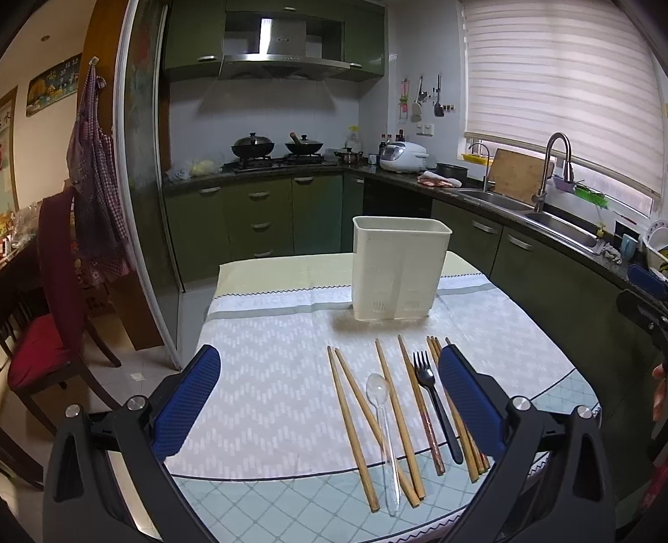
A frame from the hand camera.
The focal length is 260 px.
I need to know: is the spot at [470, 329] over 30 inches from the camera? No.
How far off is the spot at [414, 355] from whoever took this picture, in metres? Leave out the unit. 0.355
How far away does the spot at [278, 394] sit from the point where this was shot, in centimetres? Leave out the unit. 29.5
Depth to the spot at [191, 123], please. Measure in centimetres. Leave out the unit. 165.5
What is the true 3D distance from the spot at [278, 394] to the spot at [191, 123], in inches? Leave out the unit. 86.6
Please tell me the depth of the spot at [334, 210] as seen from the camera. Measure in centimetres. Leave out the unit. 199.7
